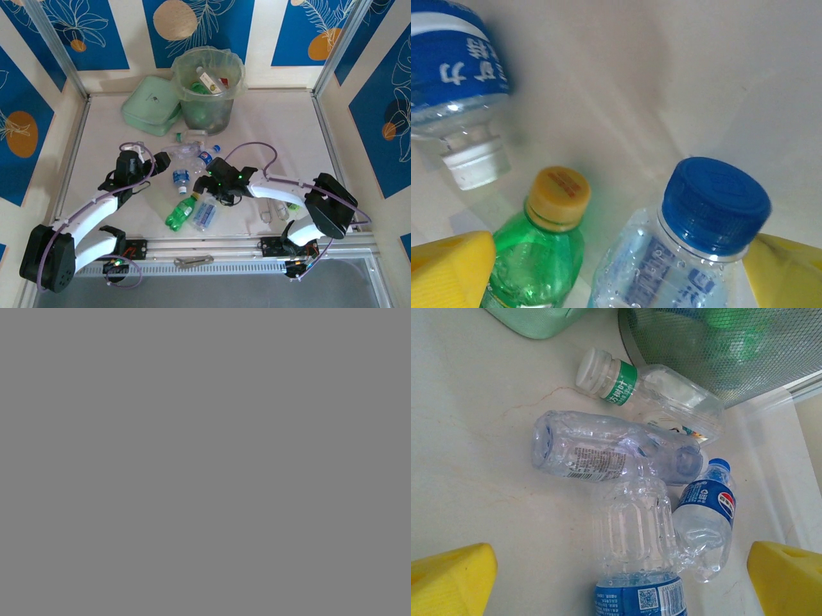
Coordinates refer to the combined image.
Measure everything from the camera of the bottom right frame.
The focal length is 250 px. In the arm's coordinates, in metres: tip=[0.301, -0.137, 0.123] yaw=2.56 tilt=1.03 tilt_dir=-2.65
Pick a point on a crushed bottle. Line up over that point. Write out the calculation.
Crushed bottle: at (591, 452)
Going straight down, the gripper lands at: (523, 562)
Offset right in the picture ≈ 0.020 m
Offset up in the picture ≈ 0.071 m
Picture right, in the arm's axes = (cos(yaw), sin(yaw)) = (cos(2.56), sin(2.56)) = (-0.836, 0.549)
Picture up, in the arm's axes = (-sin(yaw), cos(yaw)) = (-0.549, -0.836)
Move = offset right × picture right + offset up × picture up = 0.020 × (-0.836, 0.549) + 0.071 × (-0.549, -0.836) = (-0.056, -0.048) m
New position = tip + move = (0.301, -0.137) + (-0.056, -0.048) = (0.245, -0.185) m
Length of the move = √((-0.056)² + (-0.048)²) = 0.074 m
Lined up before the move (within 0.02 m)? 0.074 ≥ 0.02, so no
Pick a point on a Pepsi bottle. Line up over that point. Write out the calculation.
Pepsi bottle: at (706, 513)
Going straight down, the gripper lands at: (523, 562)
Offset right in the picture ≈ 0.139 m
Offset up in the picture ≈ 0.041 m
Picture right, in the arm's axes = (cos(yaw), sin(yaw)) = (cos(2.56), sin(2.56)) = (-0.836, 0.549)
Picture up, in the arm's axes = (-sin(yaw), cos(yaw)) = (-0.549, -0.836)
Move = offset right × picture right + offset up × picture up = 0.139 × (-0.836, 0.549) + 0.041 × (-0.549, -0.836) = (-0.139, 0.042) m
New position = tip + move = (0.301, -0.137) + (-0.139, 0.042) = (0.162, -0.095) m
Length of the move = √((-0.139)² + 0.042²) = 0.145 m
Lined up before the move (within 0.02 m)? 0.145 ≥ 0.02, so no
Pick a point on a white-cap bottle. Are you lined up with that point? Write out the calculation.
White-cap bottle: at (649, 388)
Going straight down, the gripper lands at: (523, 562)
Offset right in the picture ≈ 0.080 m
Offset up in the picture ≈ 0.153 m
Picture right, in the arm's axes = (cos(yaw), sin(yaw)) = (cos(2.56), sin(2.56)) = (-0.836, 0.549)
Picture up, in the arm's axes = (-sin(yaw), cos(yaw)) = (-0.549, -0.836)
Move = offset right × picture right + offset up × picture up = 0.080 × (-0.836, 0.549) + 0.153 × (-0.549, -0.836) = (-0.151, -0.084) m
New position = tip + move = (0.301, -0.137) + (-0.151, -0.084) = (0.150, -0.221) m
Length of the move = √((-0.151)² + (-0.084)²) = 0.173 m
Lined up (within 0.02 m)? 0.173 ≥ 0.02, so no
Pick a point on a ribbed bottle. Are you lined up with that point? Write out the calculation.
Ribbed bottle: at (632, 533)
Going straight down, the gripper lands at: (523, 562)
Offset right in the picture ≈ 0.056 m
Offset up in the picture ≈ 0.019 m
Picture right, in the arm's axes = (cos(yaw), sin(yaw)) = (cos(2.56), sin(2.56)) = (-0.836, 0.549)
Picture up, in the arm's axes = (-sin(yaw), cos(yaw)) = (-0.549, -0.836)
Move = offset right × picture right + offset up × picture up = 0.056 × (-0.836, 0.549) + 0.019 × (-0.549, -0.836) = (-0.057, 0.015) m
New position = tip + move = (0.301, -0.137) + (-0.057, 0.015) = (0.244, -0.122) m
Length of the move = √((-0.057)² + 0.015²) = 0.059 m
Lined up (within 0.02 m)? 0.059 ≥ 0.02, so no
